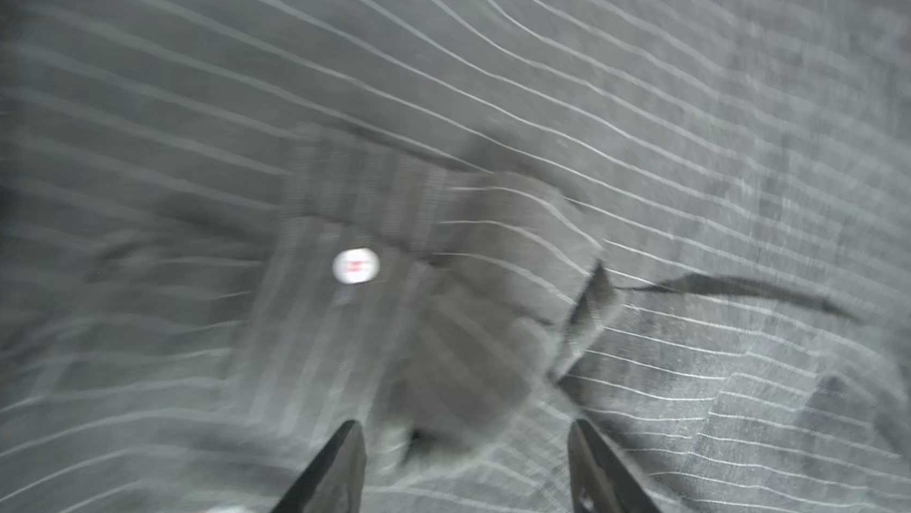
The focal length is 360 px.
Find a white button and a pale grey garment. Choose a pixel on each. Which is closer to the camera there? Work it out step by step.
White button: pixel (355, 267), depth ≈ 14.0 cm
Pale grey garment: pixel (725, 73), depth ≈ 17.6 cm
Compare the depths: 14.0 < 17.6
Answer: white button
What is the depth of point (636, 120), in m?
0.165
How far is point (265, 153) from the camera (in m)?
0.132
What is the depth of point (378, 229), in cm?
14.0
